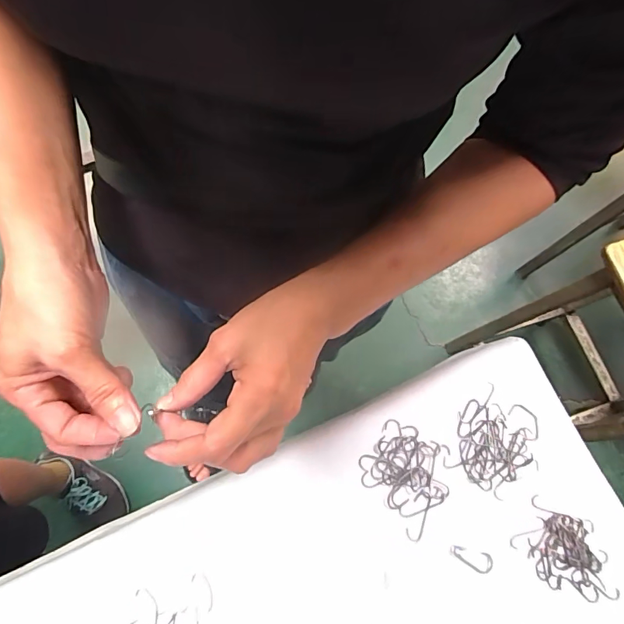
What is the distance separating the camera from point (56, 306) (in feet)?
0.719

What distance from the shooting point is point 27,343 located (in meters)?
0.218

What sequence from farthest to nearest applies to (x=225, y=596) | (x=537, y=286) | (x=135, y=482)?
1. (x=537, y=286)
2. (x=135, y=482)
3. (x=225, y=596)

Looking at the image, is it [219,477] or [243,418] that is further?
[219,477]

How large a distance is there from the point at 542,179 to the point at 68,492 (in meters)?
1.126

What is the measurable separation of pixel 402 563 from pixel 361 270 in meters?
0.268

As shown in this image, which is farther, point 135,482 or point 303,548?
point 135,482

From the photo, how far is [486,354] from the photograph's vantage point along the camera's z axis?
17.13 inches

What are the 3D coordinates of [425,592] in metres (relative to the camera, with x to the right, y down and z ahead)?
(0.096, 0.240, 0.367)

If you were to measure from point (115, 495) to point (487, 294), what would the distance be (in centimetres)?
112.2

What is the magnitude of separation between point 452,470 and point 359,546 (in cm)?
10.7

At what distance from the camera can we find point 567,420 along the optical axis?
418 mm

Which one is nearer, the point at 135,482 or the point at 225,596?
the point at 225,596

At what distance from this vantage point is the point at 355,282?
0.901ft

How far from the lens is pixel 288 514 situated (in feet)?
1.244

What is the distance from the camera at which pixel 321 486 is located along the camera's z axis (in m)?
0.385

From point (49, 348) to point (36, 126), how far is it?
136mm

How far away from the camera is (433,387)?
0.422 meters

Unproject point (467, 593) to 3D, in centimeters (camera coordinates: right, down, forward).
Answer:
(13.2, 24.1, 36.7)

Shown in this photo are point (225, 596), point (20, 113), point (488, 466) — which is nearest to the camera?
point (20, 113)

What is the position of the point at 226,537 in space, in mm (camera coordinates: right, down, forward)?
(-75, 198, 371)

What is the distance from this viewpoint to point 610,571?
0.383 meters

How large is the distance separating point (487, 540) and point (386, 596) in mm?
101
